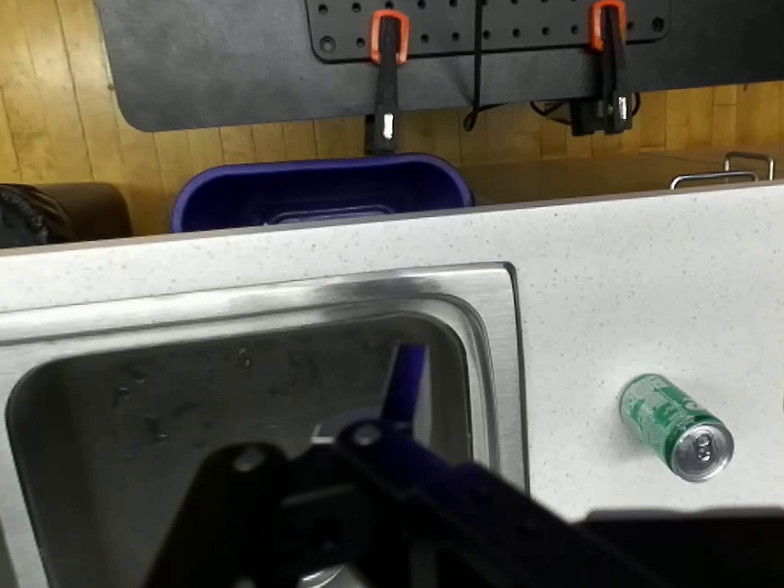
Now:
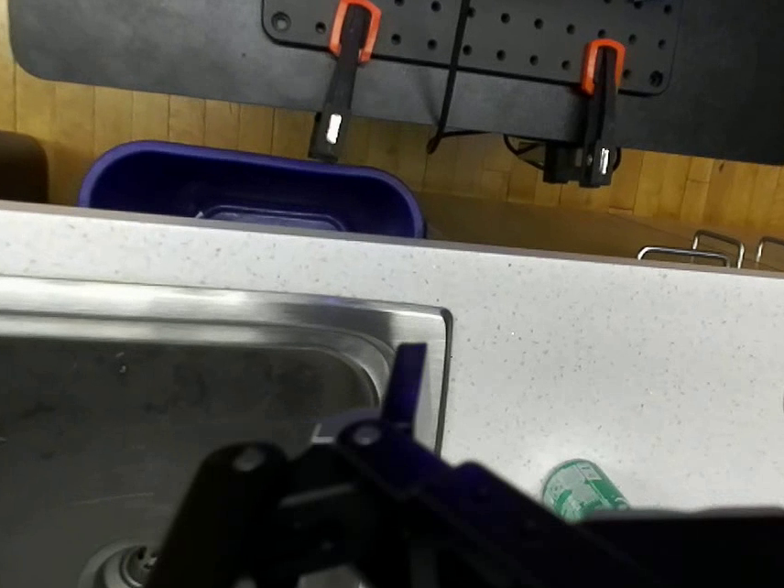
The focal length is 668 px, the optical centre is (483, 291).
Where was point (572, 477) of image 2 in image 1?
[643, 388]
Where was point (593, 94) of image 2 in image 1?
[603, 50]
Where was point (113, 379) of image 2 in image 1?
[240, 372]
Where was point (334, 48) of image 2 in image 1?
[375, 57]
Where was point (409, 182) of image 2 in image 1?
[450, 159]
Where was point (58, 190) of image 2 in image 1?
[140, 224]
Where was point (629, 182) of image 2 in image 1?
[657, 119]
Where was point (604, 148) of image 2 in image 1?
[620, 97]
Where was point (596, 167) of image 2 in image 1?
[617, 114]
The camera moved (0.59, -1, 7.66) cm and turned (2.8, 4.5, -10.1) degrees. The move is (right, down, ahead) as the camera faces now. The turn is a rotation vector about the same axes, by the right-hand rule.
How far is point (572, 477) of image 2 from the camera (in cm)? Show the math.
Match in image 1: (643, 388)
Lens distortion: small
With the camera's turn undone = (643, 388) rotated by (-2.8, -4.5, 10.1) degrees = (568, 442)
Shift in y = 442 − 477 = -35 px
Pixels from centre = 442 − 291 = 151 px
Depth = (focal length × move down − pixels from centre × move ahead) ÷ shift = (668 × (-1) − 151 × 7.66) ÷ (-35) = (-668 − 1156.66) ÷ (-35) = -1824.66 ÷ (-35) = 52.1 cm
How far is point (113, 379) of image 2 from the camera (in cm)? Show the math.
Match in image 1: (240, 372)
Lens distortion: small
With the camera's turn undone = (240, 372) rotated by (-2.8, -4.5, 10.1) degrees = (163, 358)
Shift in x = 163 − 113 = 50 px
Pixels from centre = 163 − 483 = -320 px
Depth = (focal length × move right − pixels from centre × move ahead) ÷ shift = (668 × 0.59 − (-320) × 7.66) ÷ 50 = (394.12 − (-2451.2)) ÷ 50 = 2845.32 ÷ 50 = 56.9 cm
